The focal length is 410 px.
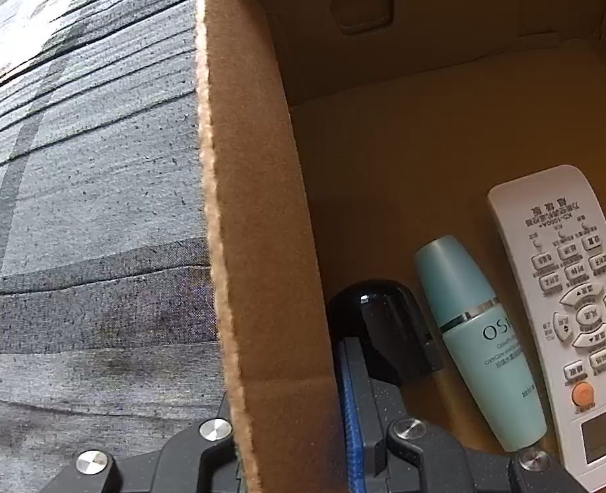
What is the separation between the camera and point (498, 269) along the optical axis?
158mm

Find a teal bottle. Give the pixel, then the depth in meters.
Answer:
(480,339), 0.132 meters

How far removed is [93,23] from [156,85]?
181 mm

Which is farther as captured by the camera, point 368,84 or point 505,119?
point 368,84

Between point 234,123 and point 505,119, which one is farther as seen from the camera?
point 505,119

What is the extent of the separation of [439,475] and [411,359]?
0.072 metres

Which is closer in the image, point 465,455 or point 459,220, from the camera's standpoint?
point 465,455

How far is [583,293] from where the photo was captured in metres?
0.127

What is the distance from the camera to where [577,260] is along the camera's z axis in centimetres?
13.1

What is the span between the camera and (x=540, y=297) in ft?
0.434

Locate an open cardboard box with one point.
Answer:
[243, 187]

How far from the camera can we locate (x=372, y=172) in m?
0.189

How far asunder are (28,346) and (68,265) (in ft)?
0.186

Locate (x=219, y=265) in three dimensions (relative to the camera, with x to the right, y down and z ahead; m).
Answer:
(-0.015, 0.003, 0.071)

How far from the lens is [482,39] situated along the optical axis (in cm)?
18.5

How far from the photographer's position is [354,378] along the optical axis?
0.322 ft

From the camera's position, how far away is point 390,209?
180 mm

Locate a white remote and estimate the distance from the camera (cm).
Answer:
[573,306], 12.8 cm

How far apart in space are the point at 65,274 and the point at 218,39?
7.04 inches

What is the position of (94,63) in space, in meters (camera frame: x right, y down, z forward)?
(-0.185, -0.161, 0.299)
